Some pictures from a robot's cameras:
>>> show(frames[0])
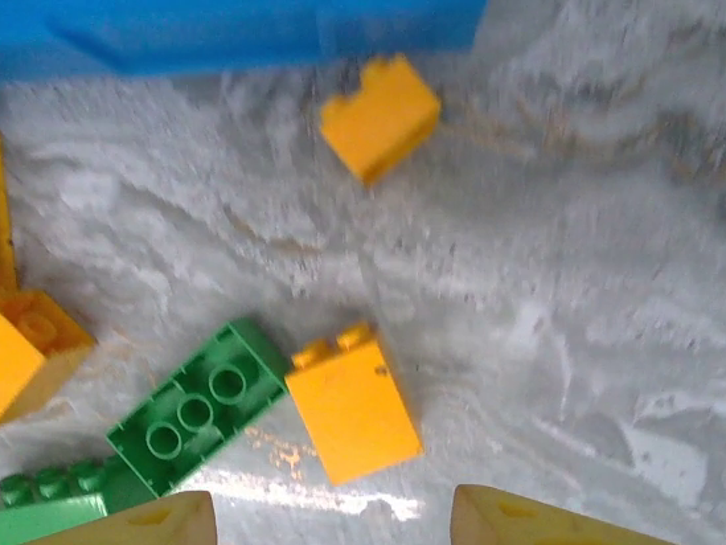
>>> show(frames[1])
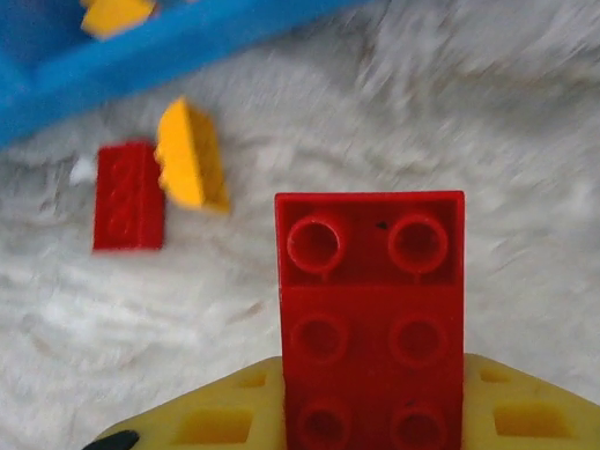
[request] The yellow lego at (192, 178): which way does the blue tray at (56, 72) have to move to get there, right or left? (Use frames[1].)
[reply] right
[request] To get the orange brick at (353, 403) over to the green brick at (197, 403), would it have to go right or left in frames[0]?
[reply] left
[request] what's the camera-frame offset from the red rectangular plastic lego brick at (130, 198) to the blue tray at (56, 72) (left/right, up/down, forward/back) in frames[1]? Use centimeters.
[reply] left: 3.1 cm, up: 6.7 cm and back: 1.8 cm
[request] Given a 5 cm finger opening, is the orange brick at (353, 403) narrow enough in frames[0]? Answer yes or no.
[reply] yes
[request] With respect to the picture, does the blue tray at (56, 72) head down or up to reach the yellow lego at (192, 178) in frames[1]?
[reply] down
